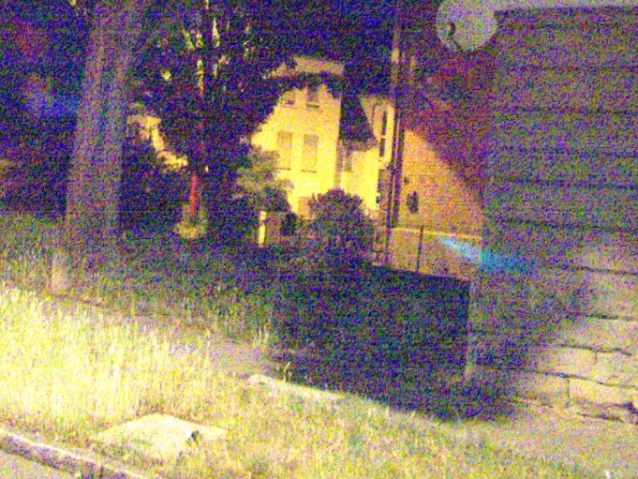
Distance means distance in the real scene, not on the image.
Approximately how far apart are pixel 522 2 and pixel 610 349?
2635mm

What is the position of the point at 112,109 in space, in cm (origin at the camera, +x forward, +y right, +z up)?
(1171, -267, 162)

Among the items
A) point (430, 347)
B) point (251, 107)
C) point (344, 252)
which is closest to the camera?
point (430, 347)

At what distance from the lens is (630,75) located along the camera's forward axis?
7.30 m

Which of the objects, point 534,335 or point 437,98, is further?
point 437,98

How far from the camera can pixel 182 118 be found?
21638mm

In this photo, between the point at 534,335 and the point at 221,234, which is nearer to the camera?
the point at 534,335

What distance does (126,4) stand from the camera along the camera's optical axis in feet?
37.4

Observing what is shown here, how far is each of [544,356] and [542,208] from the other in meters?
1.08

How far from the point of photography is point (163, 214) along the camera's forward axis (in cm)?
2152

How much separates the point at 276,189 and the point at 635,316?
3168cm

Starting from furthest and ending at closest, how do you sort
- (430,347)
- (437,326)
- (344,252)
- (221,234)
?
(221,234) → (344,252) → (437,326) → (430,347)

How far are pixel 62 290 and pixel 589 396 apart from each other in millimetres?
5282

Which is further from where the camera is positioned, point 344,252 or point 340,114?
point 340,114

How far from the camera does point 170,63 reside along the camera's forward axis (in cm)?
2066

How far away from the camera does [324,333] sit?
9.00m

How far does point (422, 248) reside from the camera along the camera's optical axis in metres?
18.4

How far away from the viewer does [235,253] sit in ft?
57.3

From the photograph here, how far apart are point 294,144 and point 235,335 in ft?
111

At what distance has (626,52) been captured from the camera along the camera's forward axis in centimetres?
731

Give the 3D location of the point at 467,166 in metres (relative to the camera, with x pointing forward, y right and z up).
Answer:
(21.09, 3.15, 1.57)

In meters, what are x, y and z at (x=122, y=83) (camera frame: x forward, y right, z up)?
(11.71, -2.56, 1.94)

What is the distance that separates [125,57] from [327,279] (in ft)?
15.0
